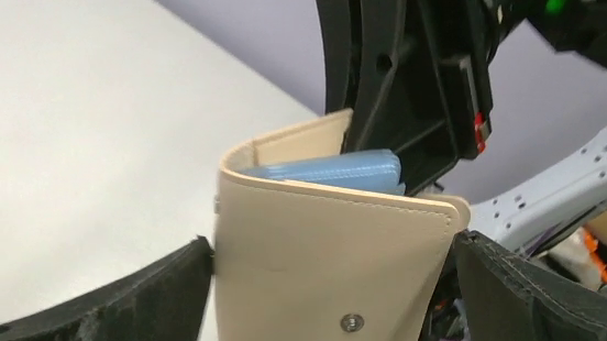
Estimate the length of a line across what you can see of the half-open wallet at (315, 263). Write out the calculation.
Real size ~ 7.2 cm
Opposite edges: (215, 253), (439, 276)
Size in the image = sqrt((439 - 215)**2 + (276 - 253)**2) = 225 px
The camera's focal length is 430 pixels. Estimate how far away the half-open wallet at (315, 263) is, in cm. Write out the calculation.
Distance from the camera = focal length * real size / size in the image = 430 * 7.2 / 225 = 13.8 cm
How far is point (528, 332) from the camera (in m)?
0.09
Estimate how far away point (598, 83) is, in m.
0.68
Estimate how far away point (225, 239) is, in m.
0.13
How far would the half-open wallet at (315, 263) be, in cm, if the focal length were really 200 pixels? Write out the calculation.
Distance from the camera = focal length * real size / size in the image = 200 * 7.2 / 225 = 6.4 cm
